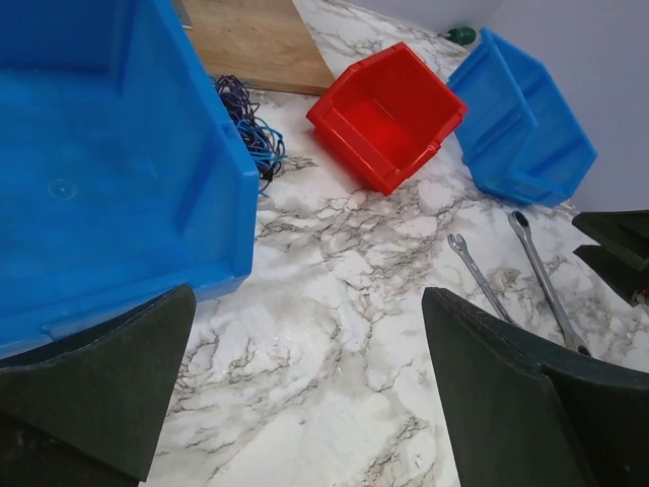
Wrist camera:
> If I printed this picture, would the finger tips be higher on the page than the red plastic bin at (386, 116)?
No
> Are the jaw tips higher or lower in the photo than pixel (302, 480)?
Higher
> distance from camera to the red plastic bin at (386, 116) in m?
0.530m
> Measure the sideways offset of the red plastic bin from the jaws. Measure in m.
Right 0.086m
